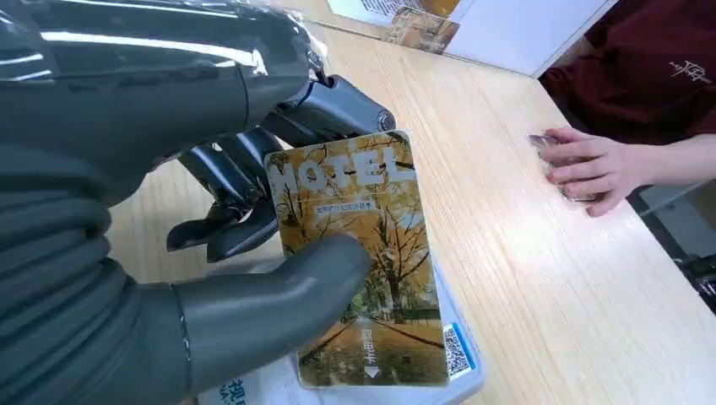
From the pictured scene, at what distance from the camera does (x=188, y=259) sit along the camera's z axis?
160 millimetres

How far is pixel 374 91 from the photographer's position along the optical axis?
30.4cm

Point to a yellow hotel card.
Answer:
(393, 261)

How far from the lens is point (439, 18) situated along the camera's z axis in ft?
1.17
